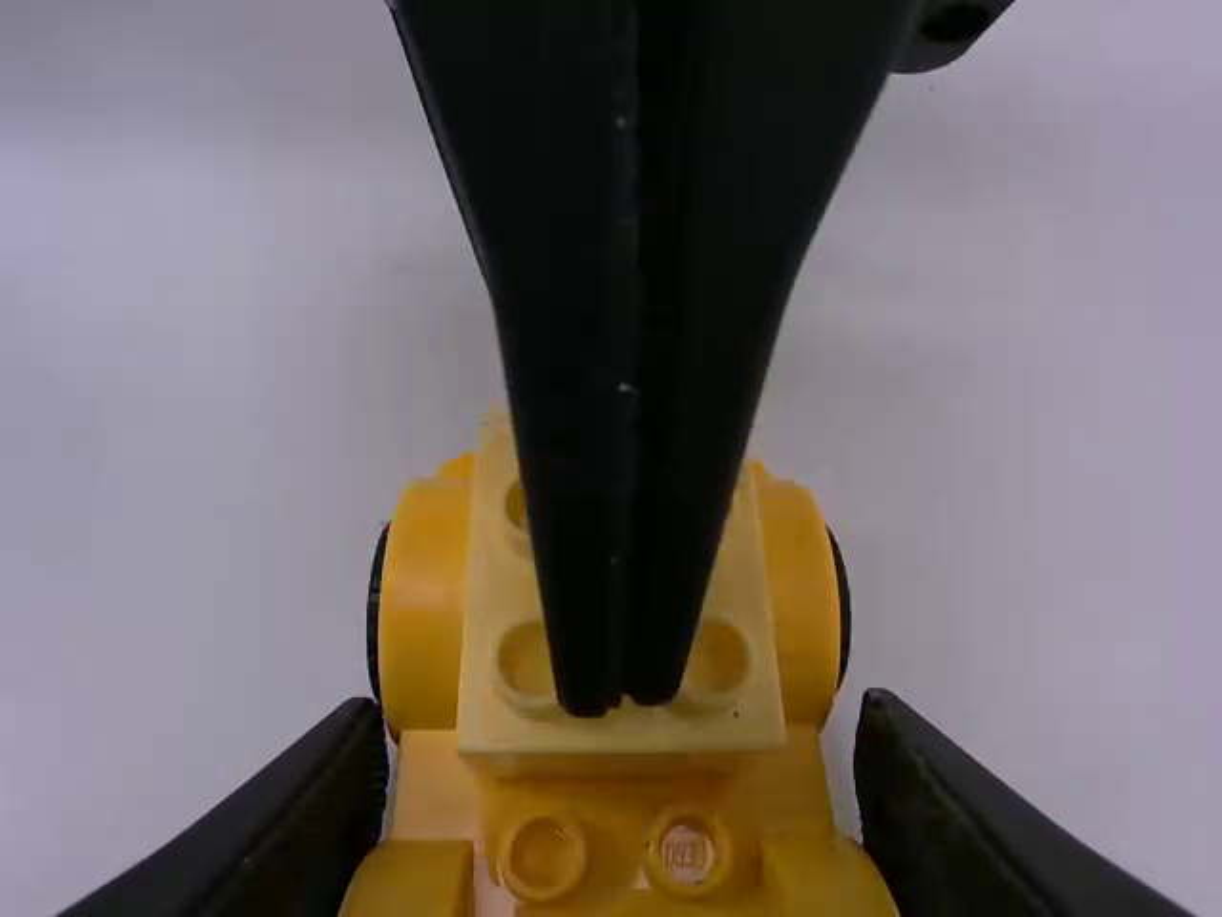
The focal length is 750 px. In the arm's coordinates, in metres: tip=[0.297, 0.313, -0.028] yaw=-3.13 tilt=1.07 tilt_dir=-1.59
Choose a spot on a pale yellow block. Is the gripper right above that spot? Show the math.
Pale yellow block: pixel (621, 738)
Where the gripper would land: (618, 742)
Error right in the picture ≈ -0.001 m
Error up in the picture ≈ -0.006 m
Picture right, in the arm's axes = (cos(yaw), sin(yaw)) = (cos(-3.13), sin(-3.13)) = (-1.000, -0.012)
Picture up, in the arm's axes = (-sin(yaw), cos(yaw)) = (0.012, -1.000)
Move = error right * picture right + error up * picture up = -0.001 * (-1.000, -0.012) + (-0.006) * (0.012, -1.000) = (0.001, 0.006) m
Goal = tip + move = (0.297, 0.313) + (0.001, 0.006) = (0.298, 0.319) m
Length of the move = sqrt(0.001^2 + 0.006^2) = 0.006 m
Lined up (within 0.02 m)? 0.006 < 0.02, so yes
